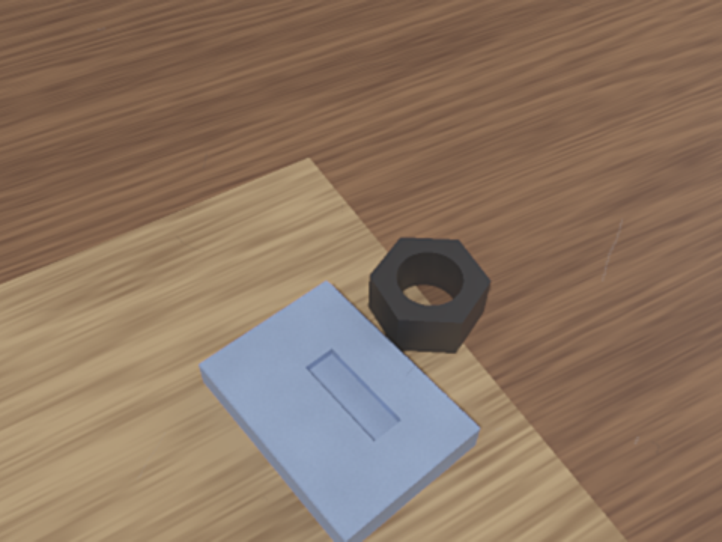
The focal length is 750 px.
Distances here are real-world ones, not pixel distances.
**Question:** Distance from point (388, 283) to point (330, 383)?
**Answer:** 1.7 in

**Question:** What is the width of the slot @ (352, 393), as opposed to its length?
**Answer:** 0.5 in

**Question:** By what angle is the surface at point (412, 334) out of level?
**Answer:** 90°

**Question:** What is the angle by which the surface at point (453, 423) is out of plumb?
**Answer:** 90°

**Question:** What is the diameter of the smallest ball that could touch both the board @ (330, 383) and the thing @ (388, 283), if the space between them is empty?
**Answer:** 0.2 in

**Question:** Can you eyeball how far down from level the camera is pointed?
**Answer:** 52°

